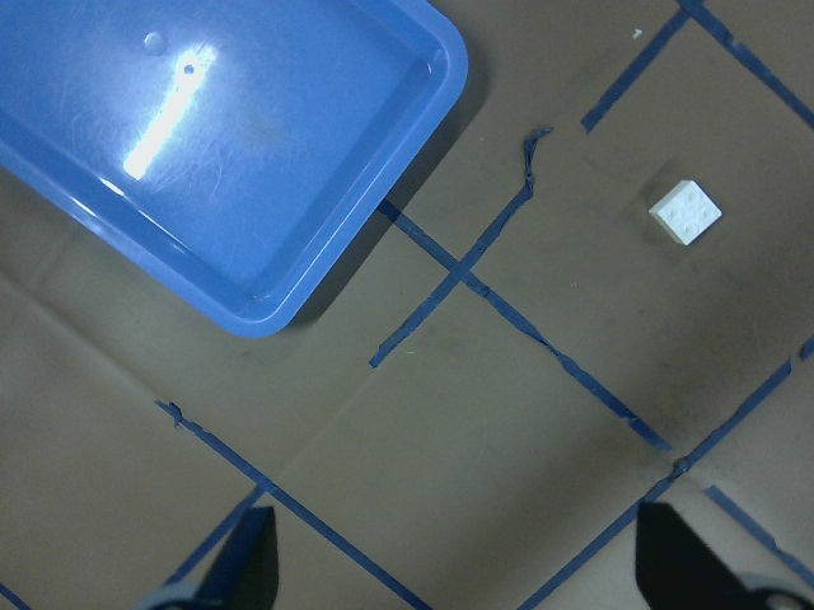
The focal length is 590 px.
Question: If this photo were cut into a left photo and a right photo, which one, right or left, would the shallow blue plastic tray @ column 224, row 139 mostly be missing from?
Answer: right

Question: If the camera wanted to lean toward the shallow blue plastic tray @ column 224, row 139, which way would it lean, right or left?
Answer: left

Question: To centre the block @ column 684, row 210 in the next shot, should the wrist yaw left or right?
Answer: right

